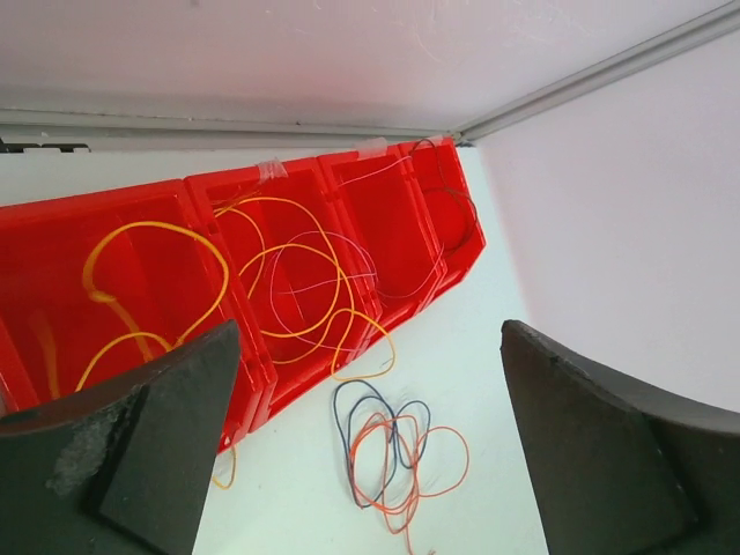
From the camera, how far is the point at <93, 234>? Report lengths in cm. 28.3 cm.
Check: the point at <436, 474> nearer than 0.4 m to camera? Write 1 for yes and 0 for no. 0
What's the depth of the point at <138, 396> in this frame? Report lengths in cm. 8.8 cm.
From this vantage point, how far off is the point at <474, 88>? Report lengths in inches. 23.7 in.
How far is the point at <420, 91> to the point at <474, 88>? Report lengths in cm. 9.7 cm.
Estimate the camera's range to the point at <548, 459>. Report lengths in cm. 11.2 cm.
